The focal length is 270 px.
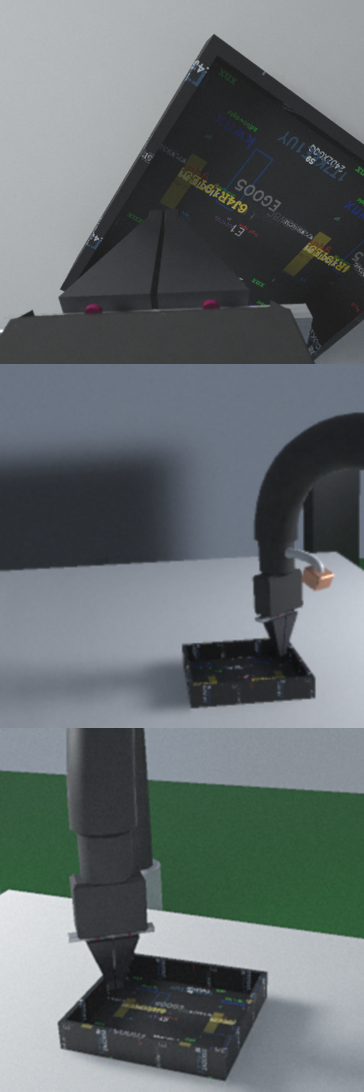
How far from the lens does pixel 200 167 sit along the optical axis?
0.172m

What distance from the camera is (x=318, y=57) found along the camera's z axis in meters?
0.151

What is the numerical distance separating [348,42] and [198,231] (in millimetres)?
144

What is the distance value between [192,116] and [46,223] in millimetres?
127

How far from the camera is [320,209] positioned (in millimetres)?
185

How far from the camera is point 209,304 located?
7.7 cm

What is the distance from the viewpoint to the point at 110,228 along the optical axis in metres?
0.190

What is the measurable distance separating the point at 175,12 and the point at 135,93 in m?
0.048

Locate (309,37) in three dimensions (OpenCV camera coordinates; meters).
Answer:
(0.070, -0.079, 0.147)

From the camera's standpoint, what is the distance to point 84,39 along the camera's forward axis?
14.6 cm

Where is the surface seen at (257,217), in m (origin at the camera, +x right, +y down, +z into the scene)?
(0.052, 0.025, 0.187)

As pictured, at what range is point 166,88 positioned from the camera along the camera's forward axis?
0.157 m

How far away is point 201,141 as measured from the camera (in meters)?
0.166

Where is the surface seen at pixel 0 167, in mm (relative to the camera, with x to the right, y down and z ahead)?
(-117, -10, 175)

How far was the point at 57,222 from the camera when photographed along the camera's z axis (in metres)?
0.191
